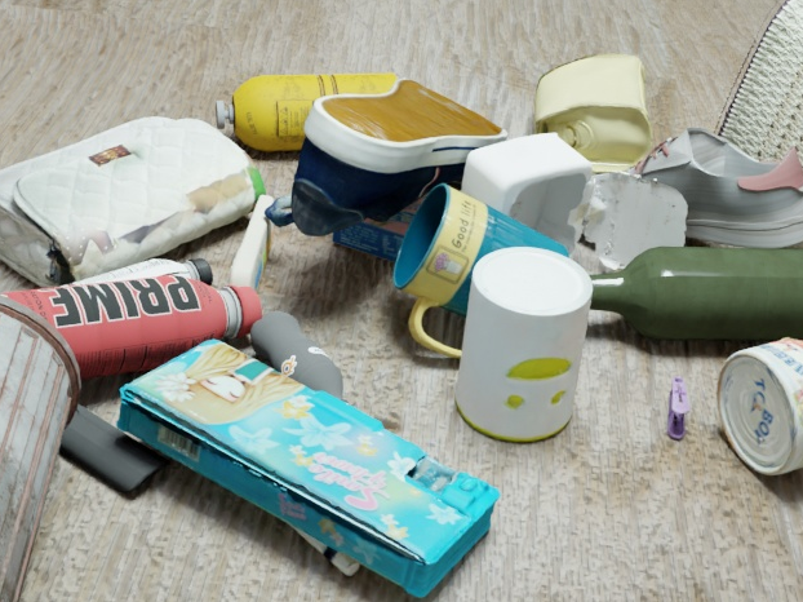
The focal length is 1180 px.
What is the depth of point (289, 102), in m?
1.055
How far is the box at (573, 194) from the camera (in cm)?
95.2
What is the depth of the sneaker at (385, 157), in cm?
94.9
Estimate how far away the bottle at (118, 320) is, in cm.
80.0
